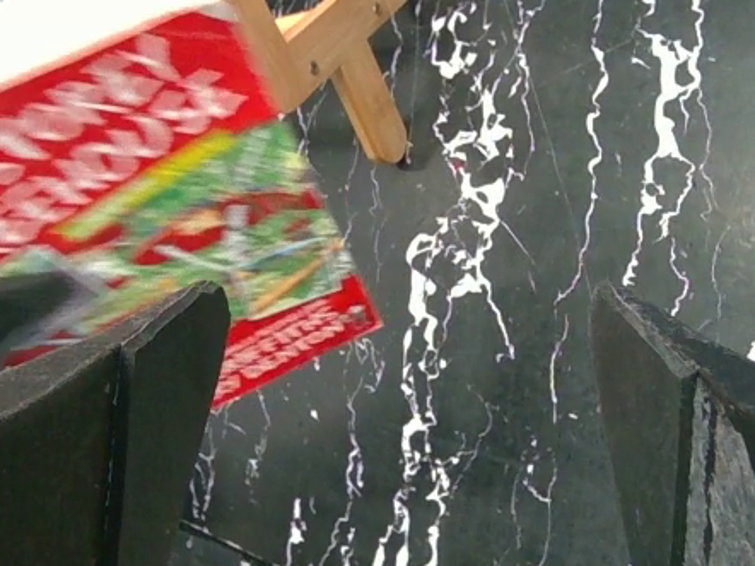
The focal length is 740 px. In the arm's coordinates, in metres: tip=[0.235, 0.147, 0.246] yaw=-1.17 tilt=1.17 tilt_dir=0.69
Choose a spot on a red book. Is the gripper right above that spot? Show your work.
Red book: at (65, 144)
Spot straight below the gripper: (699, 334)
Gap right in the image ≈ -0.112 m
Gap up in the image ≈ 0.050 m
Image right, in the arm's axes = (cos(yaw), sin(yaw)) = (cos(-1.17), sin(-1.17)) = (0.390, -0.921)
Image up, in the arm's axes = (-sin(yaw), cos(yaw)) = (0.921, 0.390)
Move = gap right · image right + gap up · image up = -0.112 · (0.390, -0.921) + 0.050 · (0.921, 0.390) = (0.002, 0.123) m
New position = tip + move = (0.235, 0.147) + (0.002, 0.123) = (0.237, 0.270) m
Distance to move = √(0.002² + 0.123²) = 0.123 m
Lined up (within 0.02 m)? 0.123 ≥ 0.02, so no
